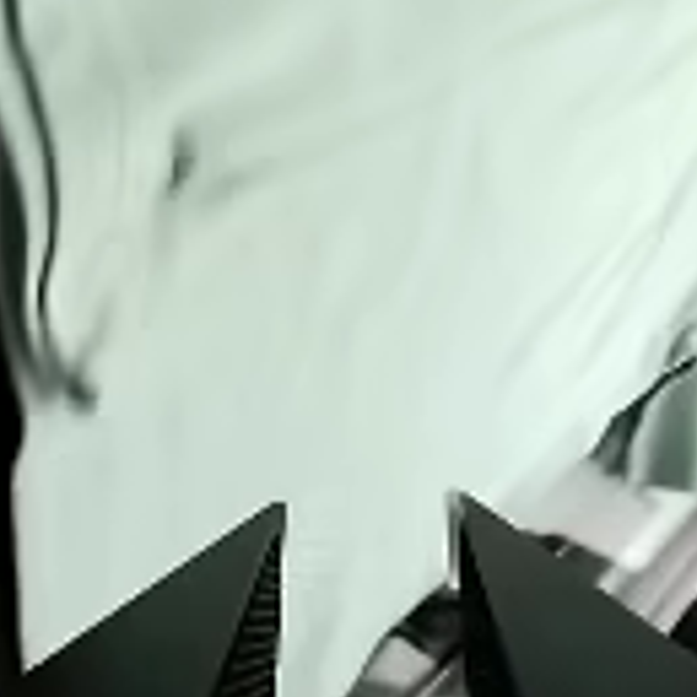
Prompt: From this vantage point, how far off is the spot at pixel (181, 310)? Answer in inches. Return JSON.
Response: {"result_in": 10.8}

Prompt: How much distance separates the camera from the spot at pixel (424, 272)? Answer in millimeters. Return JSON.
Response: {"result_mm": 367}

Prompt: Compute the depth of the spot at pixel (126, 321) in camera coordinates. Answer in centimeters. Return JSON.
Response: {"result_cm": 26.2}

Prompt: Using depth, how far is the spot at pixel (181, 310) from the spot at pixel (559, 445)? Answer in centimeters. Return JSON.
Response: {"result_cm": 29.9}

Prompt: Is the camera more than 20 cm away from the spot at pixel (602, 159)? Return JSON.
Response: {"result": true}

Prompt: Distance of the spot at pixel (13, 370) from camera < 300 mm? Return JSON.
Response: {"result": true}

